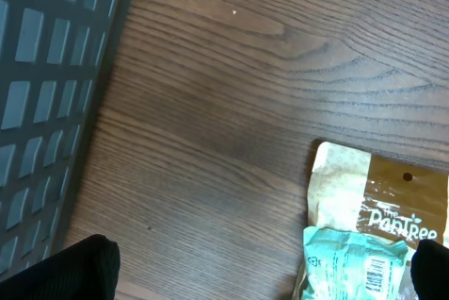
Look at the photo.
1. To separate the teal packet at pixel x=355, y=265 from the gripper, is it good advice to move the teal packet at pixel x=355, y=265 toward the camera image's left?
No
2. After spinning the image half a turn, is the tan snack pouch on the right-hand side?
No
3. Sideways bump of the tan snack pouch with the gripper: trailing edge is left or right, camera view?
Left
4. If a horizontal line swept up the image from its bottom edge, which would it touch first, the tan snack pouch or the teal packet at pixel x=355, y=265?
The teal packet
